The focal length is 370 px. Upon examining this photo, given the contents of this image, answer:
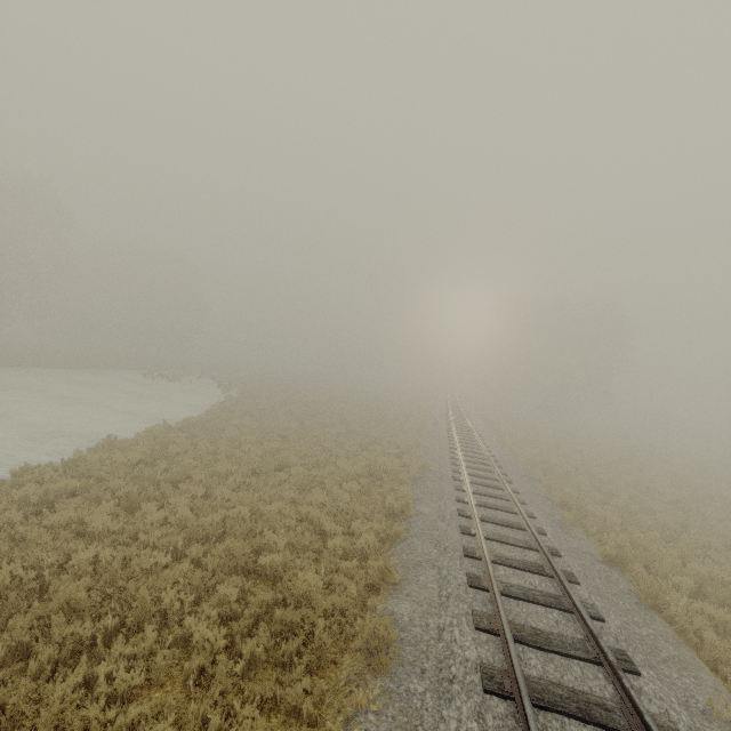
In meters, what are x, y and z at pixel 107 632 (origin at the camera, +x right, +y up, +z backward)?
(-3.94, -4.08, -5.59)

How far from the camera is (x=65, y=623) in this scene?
17.2 feet

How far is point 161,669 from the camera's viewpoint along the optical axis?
502 centimetres

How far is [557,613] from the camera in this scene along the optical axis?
6891mm

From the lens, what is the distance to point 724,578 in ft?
33.4

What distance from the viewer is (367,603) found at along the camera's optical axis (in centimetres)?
684

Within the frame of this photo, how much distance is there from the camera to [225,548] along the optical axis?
7.77m

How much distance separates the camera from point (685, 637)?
7504mm

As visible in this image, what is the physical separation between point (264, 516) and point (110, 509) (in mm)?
3667

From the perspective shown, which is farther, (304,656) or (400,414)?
(400,414)

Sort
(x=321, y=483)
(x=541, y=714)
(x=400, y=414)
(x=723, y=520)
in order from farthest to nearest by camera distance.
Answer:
(x=400, y=414) → (x=723, y=520) → (x=321, y=483) → (x=541, y=714)

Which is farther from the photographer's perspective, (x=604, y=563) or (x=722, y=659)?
(x=604, y=563)

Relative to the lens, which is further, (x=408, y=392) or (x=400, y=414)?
(x=408, y=392)

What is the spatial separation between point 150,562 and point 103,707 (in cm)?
286

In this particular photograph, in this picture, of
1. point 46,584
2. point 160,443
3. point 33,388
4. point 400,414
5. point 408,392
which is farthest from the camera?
point 408,392

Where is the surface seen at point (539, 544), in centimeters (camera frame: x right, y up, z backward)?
(448, -459, -939)

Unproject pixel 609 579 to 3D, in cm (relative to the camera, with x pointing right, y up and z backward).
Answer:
(590, -518, -884)

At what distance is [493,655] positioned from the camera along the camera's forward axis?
221 inches

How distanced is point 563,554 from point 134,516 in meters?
11.0

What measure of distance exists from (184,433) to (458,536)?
1277 cm
